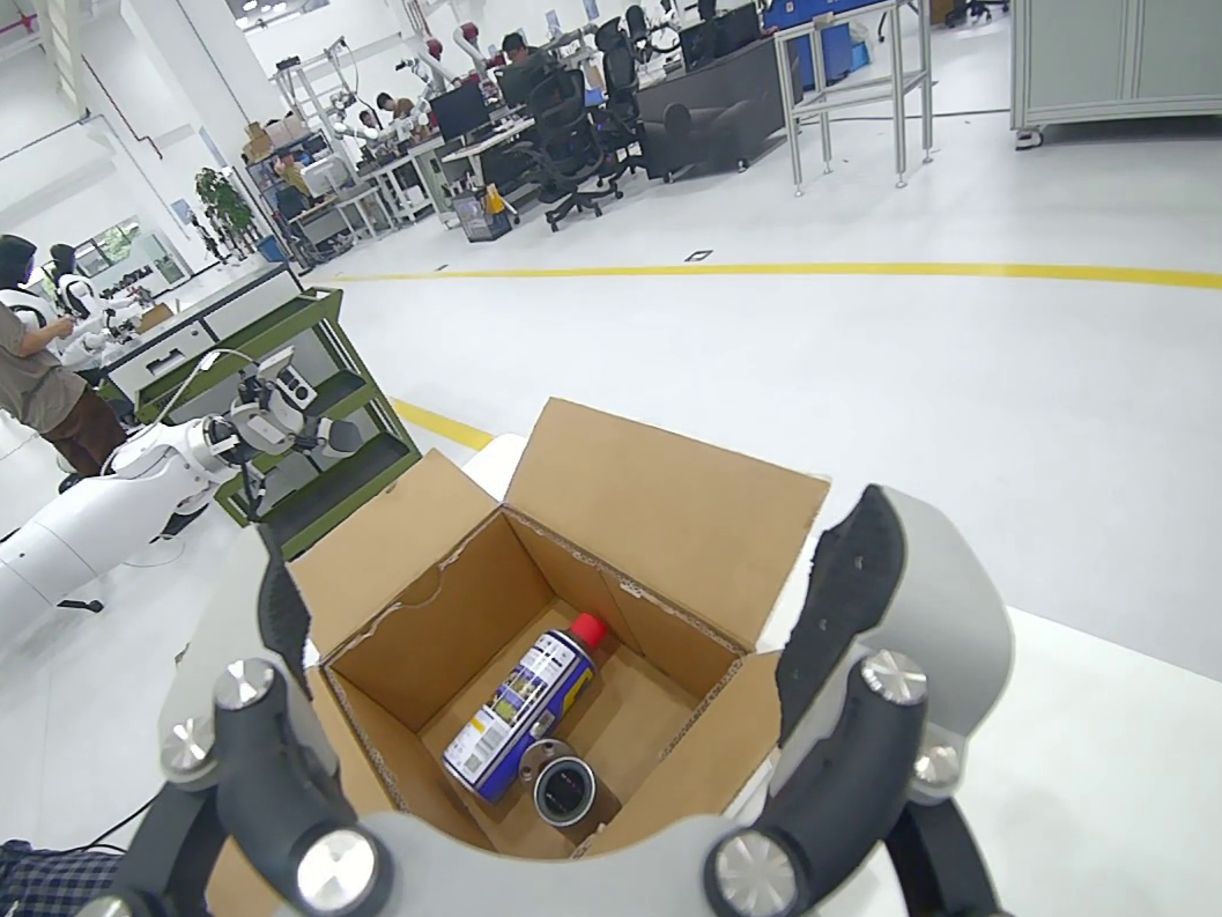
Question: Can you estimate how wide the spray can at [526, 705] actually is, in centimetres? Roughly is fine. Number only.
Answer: 6

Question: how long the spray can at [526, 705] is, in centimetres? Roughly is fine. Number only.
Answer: 19

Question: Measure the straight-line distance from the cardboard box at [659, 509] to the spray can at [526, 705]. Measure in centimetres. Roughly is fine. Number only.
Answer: 22

